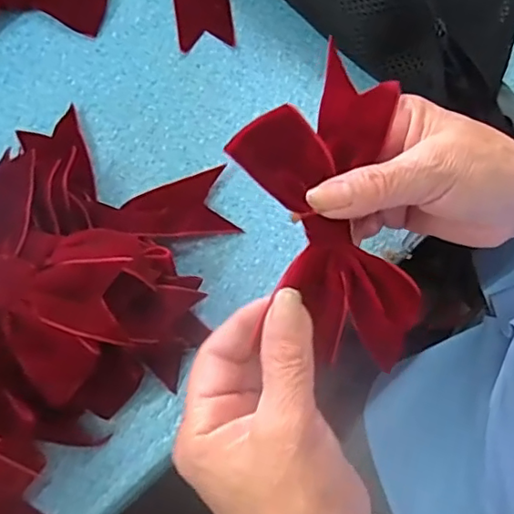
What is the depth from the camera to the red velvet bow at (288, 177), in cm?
26.1
